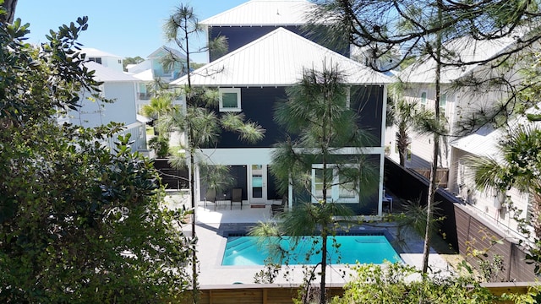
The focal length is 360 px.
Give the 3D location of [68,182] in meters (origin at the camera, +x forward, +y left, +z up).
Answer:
(2.77, 1.55, -0.24)

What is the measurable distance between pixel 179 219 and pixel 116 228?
2.29 feet

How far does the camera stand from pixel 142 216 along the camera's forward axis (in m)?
3.00

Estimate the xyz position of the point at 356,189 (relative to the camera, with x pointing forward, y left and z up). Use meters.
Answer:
(5.59, -1.33, -0.58)

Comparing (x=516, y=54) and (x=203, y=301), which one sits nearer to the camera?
(x=516, y=54)

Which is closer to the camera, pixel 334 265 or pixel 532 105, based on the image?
pixel 532 105

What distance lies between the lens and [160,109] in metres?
24.0

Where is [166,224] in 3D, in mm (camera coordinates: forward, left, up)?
(3271, 940, -656)

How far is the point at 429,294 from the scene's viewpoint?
395 cm

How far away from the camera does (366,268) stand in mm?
4504

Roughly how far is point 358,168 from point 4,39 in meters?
4.56

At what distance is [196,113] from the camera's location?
355 inches

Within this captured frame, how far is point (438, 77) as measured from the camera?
624 cm

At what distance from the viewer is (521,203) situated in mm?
11516

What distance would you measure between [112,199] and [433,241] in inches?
445

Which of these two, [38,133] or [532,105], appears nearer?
[38,133]

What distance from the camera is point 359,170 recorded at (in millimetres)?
5547

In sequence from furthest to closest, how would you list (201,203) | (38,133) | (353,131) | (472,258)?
(201,203) > (472,258) > (353,131) > (38,133)

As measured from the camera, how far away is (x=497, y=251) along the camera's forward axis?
8781 millimetres

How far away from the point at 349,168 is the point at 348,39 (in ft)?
9.54

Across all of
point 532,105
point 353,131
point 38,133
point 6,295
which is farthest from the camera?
point 353,131

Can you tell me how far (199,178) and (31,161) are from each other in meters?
11.7

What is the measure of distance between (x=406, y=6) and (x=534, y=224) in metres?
9.14
